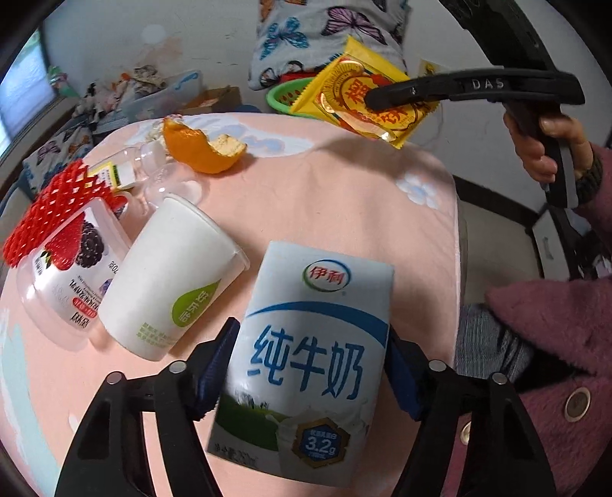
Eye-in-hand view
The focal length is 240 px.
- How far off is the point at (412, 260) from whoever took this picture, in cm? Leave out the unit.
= 16.1
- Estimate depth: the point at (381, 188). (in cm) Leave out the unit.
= 20.1
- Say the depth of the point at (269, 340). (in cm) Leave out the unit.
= 8.8
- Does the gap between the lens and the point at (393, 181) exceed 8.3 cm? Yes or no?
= Yes.
